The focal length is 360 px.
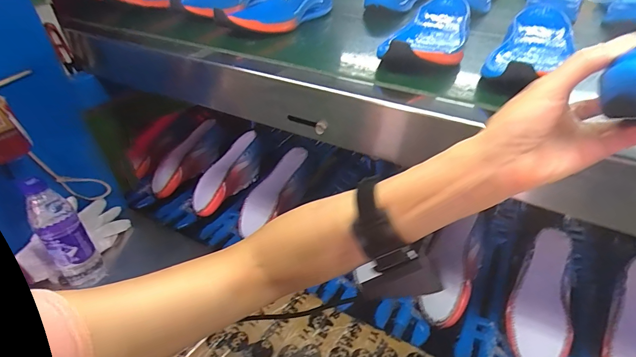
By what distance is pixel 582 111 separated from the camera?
0.320 m

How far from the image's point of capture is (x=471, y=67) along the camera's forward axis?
20.16 inches

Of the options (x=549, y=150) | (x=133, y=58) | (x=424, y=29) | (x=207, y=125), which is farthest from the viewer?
(x=207, y=125)

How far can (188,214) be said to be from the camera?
854mm

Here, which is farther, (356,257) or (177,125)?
(177,125)

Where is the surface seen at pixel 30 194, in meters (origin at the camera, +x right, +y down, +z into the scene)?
(-0.442, 0.025, 0.558)

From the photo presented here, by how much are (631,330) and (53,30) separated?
3.510 ft

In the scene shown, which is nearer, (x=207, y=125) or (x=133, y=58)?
(x=133, y=58)

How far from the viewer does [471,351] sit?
0.599m

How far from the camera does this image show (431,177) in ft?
0.969

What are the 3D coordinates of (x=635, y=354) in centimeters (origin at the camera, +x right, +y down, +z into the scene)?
(47.0, 26.1, 53.7)

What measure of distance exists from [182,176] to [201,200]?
0.125 m

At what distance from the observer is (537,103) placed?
256 millimetres

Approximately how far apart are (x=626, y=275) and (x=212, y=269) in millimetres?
683

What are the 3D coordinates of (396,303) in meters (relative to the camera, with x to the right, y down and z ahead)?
(0.142, 0.227, 0.656)

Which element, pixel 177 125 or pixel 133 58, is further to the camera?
pixel 177 125

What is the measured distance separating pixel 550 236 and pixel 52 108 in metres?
0.974

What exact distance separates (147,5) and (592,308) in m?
0.980

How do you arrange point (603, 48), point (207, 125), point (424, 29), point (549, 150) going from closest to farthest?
point (603, 48)
point (549, 150)
point (424, 29)
point (207, 125)

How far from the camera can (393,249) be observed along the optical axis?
1.050ft

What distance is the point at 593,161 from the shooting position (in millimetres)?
277

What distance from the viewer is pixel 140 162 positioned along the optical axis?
94.3 cm

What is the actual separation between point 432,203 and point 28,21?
0.661 m
